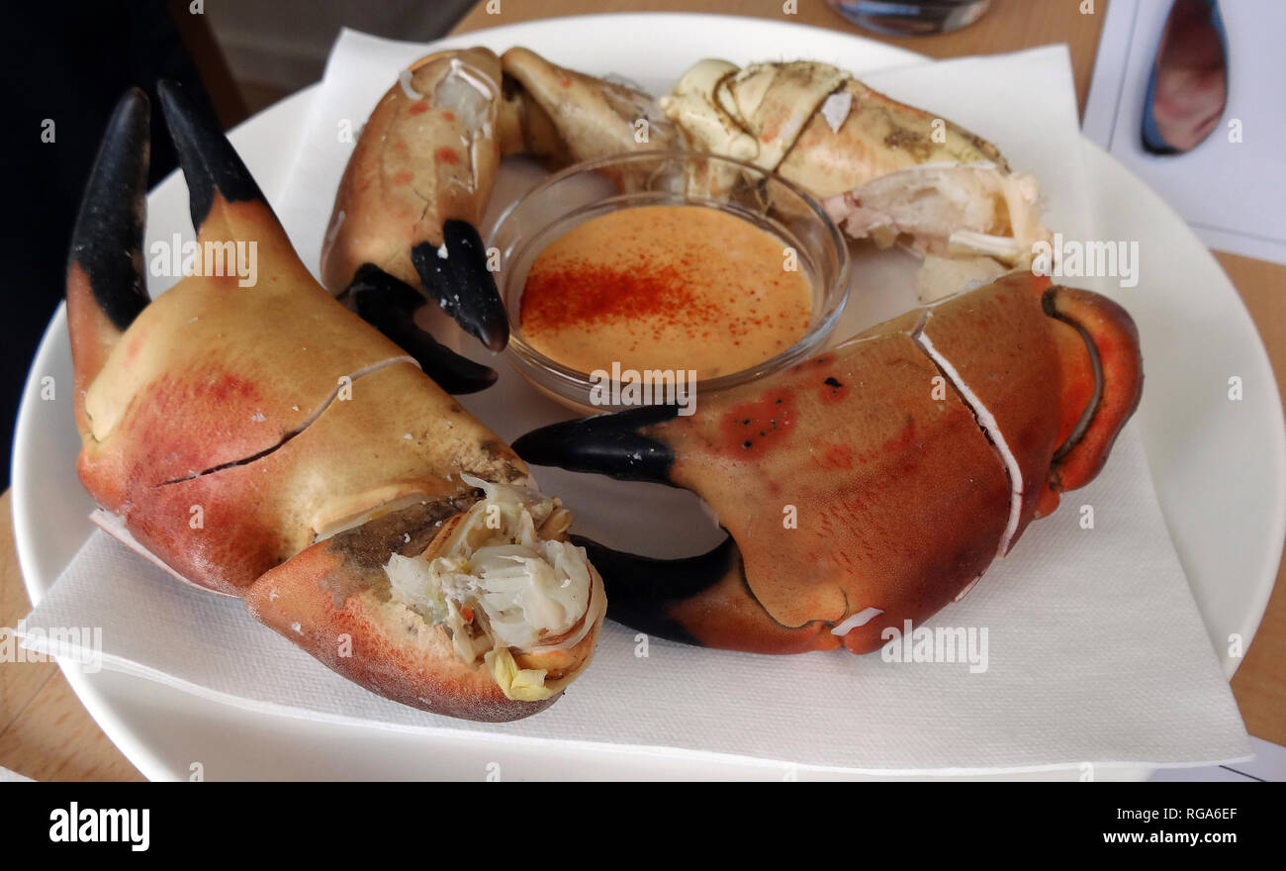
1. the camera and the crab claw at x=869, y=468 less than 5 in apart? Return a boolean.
false
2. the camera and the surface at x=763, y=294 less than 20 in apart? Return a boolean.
true
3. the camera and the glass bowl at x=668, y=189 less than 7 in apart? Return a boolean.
false
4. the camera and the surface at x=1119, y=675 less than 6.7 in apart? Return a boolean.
false
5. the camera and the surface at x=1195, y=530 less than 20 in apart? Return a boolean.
true
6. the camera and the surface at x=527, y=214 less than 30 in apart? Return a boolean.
true
